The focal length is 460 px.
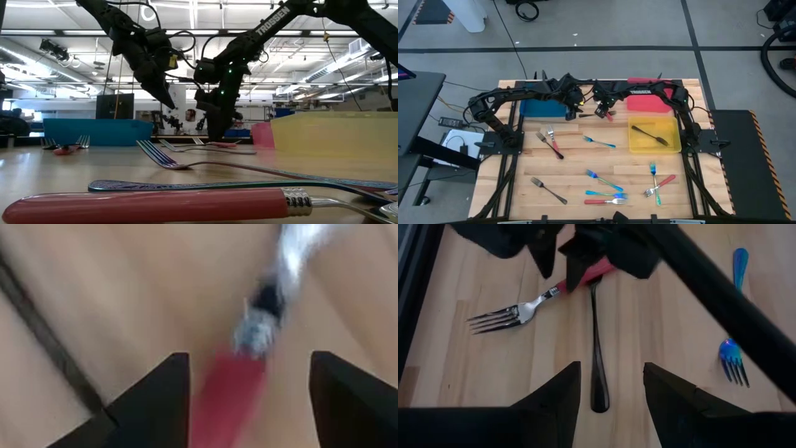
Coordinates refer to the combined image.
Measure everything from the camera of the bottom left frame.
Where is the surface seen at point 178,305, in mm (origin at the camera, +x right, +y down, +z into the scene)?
(-5, -8, 122)

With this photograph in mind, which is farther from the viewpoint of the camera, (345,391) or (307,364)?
(307,364)

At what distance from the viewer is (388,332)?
4.70 inches

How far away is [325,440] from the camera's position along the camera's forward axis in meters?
0.096

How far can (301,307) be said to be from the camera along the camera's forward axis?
120 millimetres

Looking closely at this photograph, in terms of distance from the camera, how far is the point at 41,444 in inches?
5.12

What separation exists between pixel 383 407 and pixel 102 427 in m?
0.045

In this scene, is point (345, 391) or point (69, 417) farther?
point (69, 417)

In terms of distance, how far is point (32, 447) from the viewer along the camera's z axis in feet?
0.428

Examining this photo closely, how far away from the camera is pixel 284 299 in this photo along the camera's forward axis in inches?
4.71

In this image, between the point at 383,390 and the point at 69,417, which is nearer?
the point at 383,390

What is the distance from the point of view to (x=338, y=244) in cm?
11.7

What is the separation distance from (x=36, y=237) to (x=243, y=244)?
2.18 inches

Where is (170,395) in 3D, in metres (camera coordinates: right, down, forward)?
(-0.005, 0.010, 0.081)

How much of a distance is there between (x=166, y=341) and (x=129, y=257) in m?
0.024

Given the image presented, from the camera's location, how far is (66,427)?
129 mm
